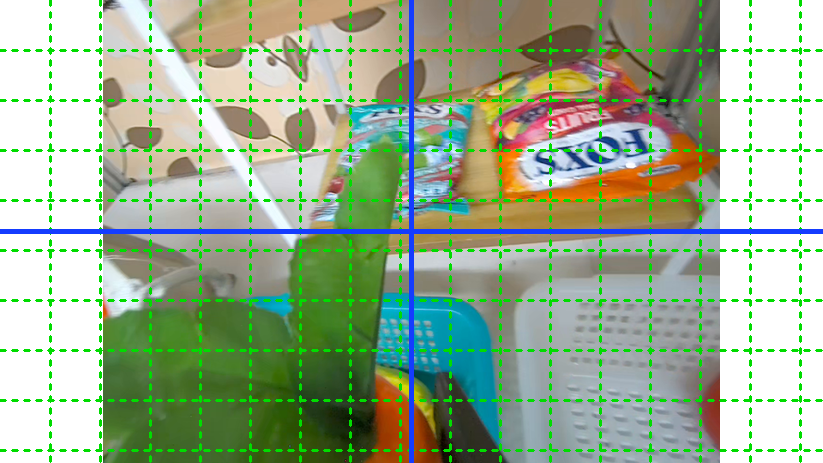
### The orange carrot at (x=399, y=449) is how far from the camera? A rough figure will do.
77 mm

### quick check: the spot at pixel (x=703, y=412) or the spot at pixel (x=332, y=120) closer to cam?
the spot at pixel (x=703, y=412)

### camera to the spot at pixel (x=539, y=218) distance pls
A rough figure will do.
247 mm

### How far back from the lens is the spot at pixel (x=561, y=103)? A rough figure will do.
265 mm

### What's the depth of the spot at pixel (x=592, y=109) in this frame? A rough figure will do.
258 mm

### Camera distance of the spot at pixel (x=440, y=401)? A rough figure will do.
92 mm

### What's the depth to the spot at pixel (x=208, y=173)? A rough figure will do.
673 mm

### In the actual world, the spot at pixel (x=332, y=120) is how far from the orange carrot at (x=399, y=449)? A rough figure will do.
614 mm

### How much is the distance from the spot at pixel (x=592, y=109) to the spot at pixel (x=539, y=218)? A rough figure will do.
91 mm

